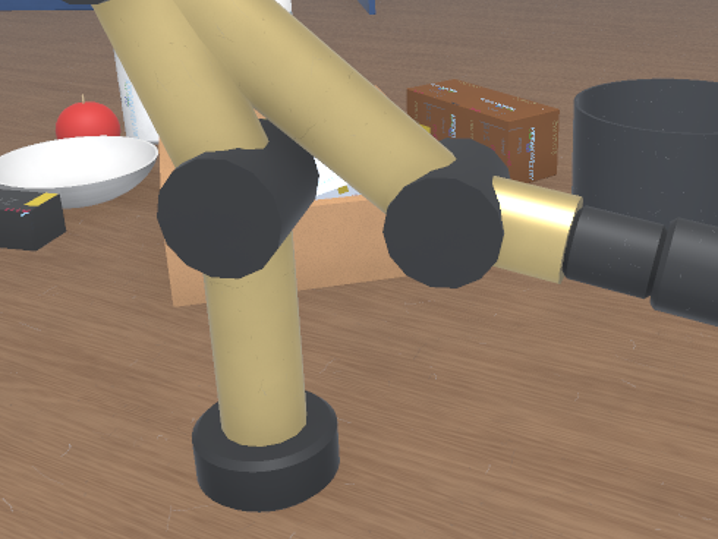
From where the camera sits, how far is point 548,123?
992 millimetres

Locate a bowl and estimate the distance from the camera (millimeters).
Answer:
[76, 169], 1076 millimeters

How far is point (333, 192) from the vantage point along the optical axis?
82.4 cm

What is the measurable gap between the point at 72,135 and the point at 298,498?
0.70 meters

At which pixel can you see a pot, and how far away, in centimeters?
[698,161], 77.9 centimeters

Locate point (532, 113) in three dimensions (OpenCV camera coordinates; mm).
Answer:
(187, -168, 981)

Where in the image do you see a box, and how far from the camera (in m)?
(491, 125), 0.983 m

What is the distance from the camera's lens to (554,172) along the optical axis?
3.355 feet

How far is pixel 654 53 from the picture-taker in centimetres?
157.2

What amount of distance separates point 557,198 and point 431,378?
0.683 ft

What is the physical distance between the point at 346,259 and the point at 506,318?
14.8cm

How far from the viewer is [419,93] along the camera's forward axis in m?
1.08

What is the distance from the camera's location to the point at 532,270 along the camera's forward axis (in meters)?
0.50

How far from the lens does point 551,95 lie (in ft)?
4.39

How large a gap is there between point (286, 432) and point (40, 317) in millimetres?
323

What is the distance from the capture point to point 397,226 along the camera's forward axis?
0.50 m

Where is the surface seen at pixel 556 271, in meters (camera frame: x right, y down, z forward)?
(0.105, 0.001, 0.489)
